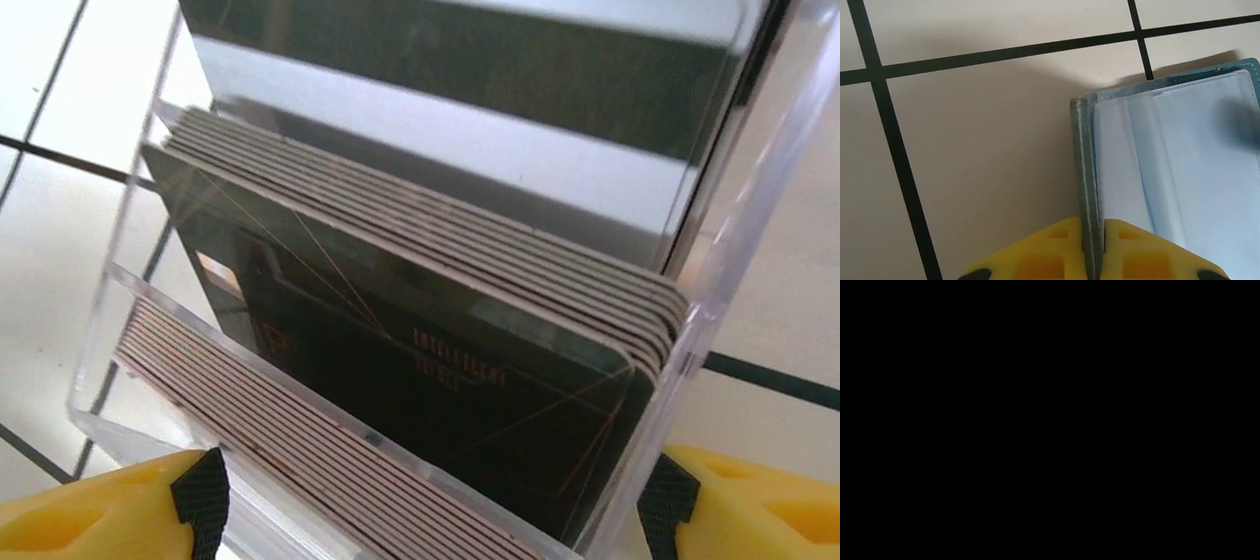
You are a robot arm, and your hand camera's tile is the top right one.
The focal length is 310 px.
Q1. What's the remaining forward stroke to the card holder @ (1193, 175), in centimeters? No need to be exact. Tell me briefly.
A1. Looking down the gripper's axis, the fingertips are behind the card holder @ (1193, 175) by 4 centimeters.

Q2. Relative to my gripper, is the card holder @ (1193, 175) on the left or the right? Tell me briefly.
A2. Compared with the jaws, the card holder @ (1193, 175) is off to the right.

